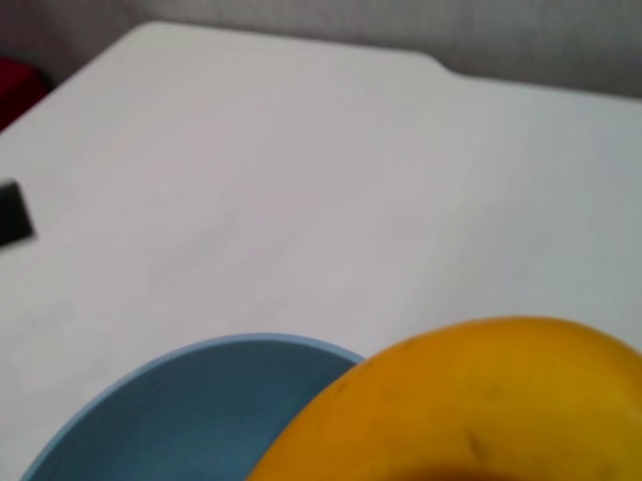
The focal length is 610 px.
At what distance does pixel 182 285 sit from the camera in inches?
16.81

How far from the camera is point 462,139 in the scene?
18.02 inches

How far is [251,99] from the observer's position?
580mm

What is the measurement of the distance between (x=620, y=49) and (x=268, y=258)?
0.296m

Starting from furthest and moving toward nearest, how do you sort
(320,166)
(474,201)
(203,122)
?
(203,122)
(320,166)
(474,201)

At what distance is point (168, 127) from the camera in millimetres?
585

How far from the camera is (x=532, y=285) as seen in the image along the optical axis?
13.84 inches

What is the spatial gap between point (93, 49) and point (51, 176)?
42.9cm

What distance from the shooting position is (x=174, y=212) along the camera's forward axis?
0.489 metres

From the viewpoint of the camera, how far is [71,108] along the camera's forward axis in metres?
0.669

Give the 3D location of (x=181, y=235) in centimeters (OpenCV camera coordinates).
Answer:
(-11.2, -0.5, 46.6)

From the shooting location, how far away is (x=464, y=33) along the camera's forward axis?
51.7 cm

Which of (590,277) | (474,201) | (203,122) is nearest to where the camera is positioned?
(590,277)

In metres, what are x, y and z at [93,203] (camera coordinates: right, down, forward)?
(-0.201, -0.033, 0.526)

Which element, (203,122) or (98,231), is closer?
(98,231)

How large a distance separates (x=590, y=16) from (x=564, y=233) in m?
0.177

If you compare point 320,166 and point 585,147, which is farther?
point 320,166

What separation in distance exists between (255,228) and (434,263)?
141 millimetres

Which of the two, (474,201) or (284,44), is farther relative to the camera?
(284,44)

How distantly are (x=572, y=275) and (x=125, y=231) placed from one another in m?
0.332

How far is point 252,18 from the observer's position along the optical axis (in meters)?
0.678

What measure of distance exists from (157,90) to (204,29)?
0.124 meters

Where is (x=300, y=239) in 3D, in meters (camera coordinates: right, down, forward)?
(-0.019, -0.001, 0.428)
